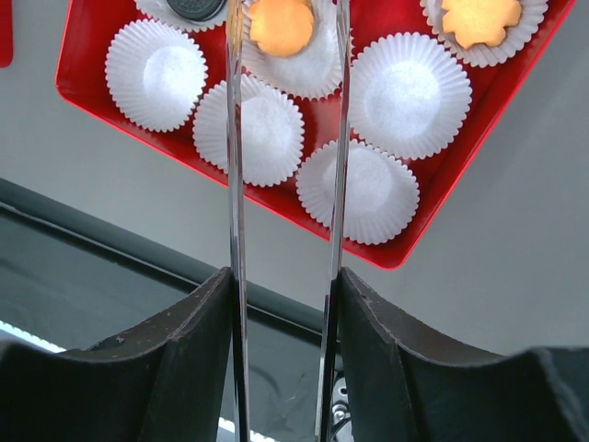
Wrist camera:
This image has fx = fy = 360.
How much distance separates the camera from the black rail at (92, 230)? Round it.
13 inches
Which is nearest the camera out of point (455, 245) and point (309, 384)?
Point (455, 245)
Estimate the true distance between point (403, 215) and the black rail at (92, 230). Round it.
11 inches
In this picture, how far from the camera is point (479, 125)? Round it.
8 inches
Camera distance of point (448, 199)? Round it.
10 inches
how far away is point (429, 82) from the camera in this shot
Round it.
9 inches
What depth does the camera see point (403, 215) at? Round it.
10 inches
